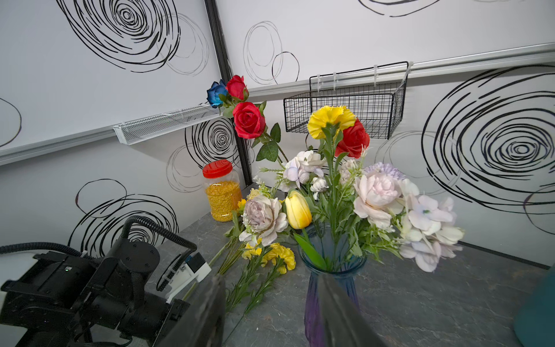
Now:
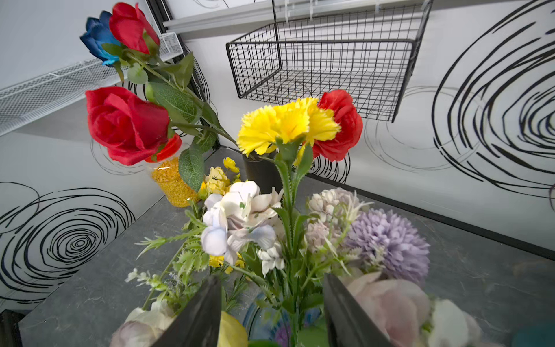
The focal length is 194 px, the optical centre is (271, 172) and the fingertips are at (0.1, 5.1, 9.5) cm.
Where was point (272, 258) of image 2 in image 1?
[321, 187]
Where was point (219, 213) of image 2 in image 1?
[295, 160]
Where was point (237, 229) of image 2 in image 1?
[303, 168]
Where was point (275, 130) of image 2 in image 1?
[327, 117]
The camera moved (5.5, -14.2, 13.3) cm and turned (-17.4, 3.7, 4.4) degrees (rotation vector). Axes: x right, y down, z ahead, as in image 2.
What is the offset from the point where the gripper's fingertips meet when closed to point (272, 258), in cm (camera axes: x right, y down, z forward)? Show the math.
Same point in image 1: (321, 187)
Lens distortion: small
Without the rotation = (321, 187) rotated by (17.4, -3.7, -4.4) degrees = (308, 124)
Shift in y = 124 - 258 = -134 px
Pixels from centre = 124 - 172 = -48 px
Depth = (focal length * move down - pixels from centre * move ahead) / shift = (194 * (-14.2) - (-48) * 13.3) / (-134) = (-2754.8 - (-638.4)) / (-134) = -2116.4 / (-134) = 15.8 cm
Right of the camera ≈ 0.1 cm
Down from the camera ≈ 6.5 cm
From the fingertips = (right, down, depth) - fingertips = (0.1, 6.5, 15.8) - (0.1, 5.1, 9.5) = (0.0, 1.4, 6.3) cm
Is that point where the fingertips would close? no
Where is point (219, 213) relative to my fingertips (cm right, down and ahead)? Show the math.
Same point in image 1: (295, 160)
Lens distortion: small
Without the rotation = (295, 160) rotated by (17.4, -3.7, -4.4) degrees = (280, 97)
Shift in y = 97 - 213 = -116 px
Pixels from centre = 97 - 172 = -75 px
Depth = (focal length * move down - pixels from centre * move ahead) / shift = (194 * (-14.2) - (-75) * 13.3) / (-116) = (-2754.8 - (-997.5)) / (-116) = -1757.3 / (-116) = 15.1 cm
Right of the camera ≈ -4.1 cm
Down from the camera ≈ 3.0 cm
From the fingertips = (right, down, depth) - fingertips = (-4.1, 3.0, 15.1) - (0.1, 5.1, 9.5) = (-4.2, -2.1, 5.6) cm
Is that point where the fingertips would close? no
